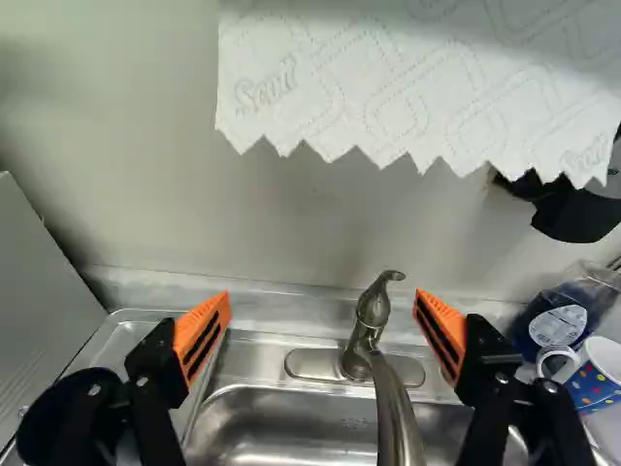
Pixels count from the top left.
The depth at the bottle at column 563, row 315 is 15.0 inches.
The depth at the point at column 566, row 125 is 4.5 inches.
The depth at the faucet at column 374, row 335 is 13.5 inches.
The depth at the point at column 246, row 304 is 18.7 inches.
